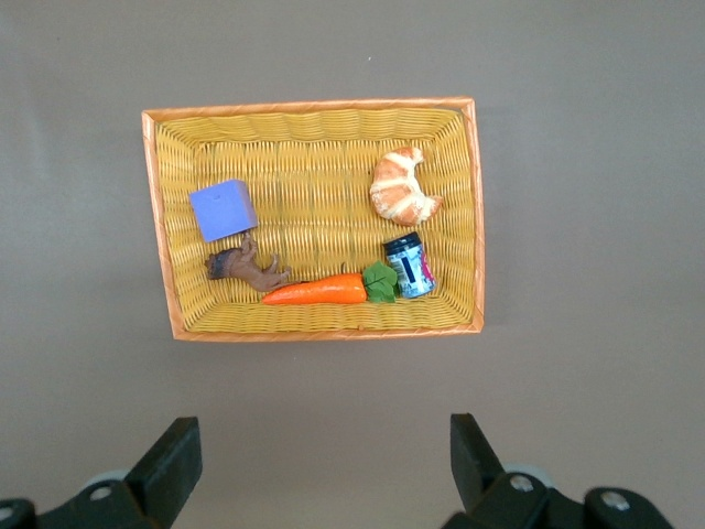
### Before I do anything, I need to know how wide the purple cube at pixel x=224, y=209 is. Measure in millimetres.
68 mm

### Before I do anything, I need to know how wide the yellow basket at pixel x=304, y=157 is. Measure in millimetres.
390 mm

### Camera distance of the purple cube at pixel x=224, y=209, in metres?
0.51 m

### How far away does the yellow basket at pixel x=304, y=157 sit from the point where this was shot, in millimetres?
557 mm

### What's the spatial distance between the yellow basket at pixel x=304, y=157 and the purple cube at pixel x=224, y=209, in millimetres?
128 mm

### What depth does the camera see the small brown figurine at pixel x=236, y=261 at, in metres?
0.55 m

